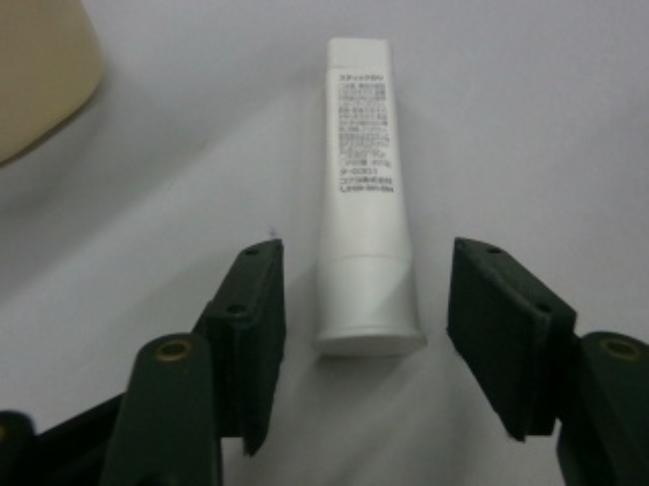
Operator: Is the spot at (x=282, y=112) less than 20 cm away from where the picture was taken?
Robot: yes
Operator: Not the pixel distance, the real one: how far is the spot at (x=641, y=146) from the white tube near (x=364, y=213)?
Robot: They're about 10.9 cm apart.
Operator: Does the spot at (x=327, y=320) appear deeper in the image than the spot at (x=61, y=248)?
Robot: no
Operator: What's the z-distance of the white tube near (x=364, y=213) from the camera?
Robot: Depth: 10.6 cm.
